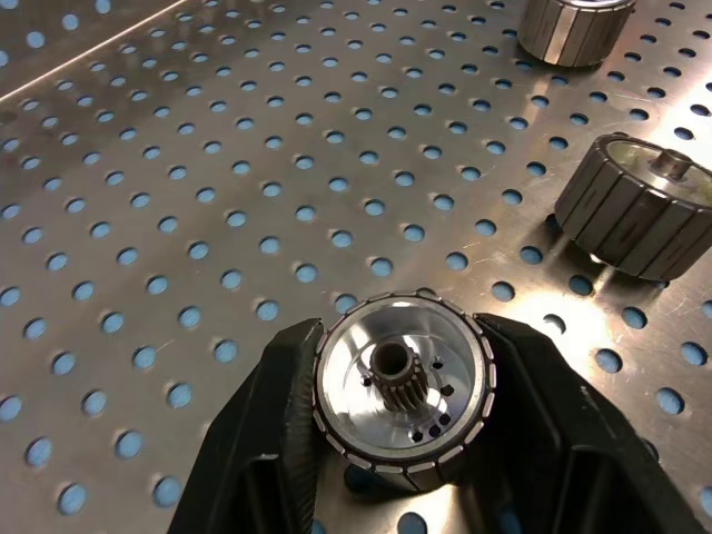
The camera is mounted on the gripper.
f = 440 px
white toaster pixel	white toaster not found
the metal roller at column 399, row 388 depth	0.08 metres
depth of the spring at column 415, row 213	not found
